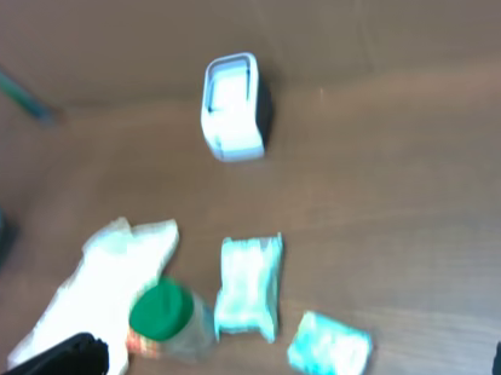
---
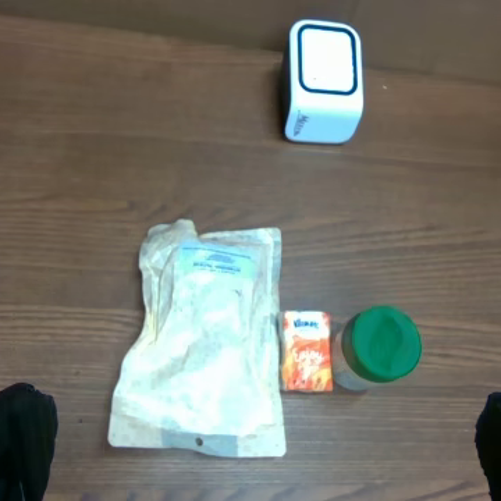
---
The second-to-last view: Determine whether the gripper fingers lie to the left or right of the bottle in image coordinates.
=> Right.
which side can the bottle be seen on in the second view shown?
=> Right.
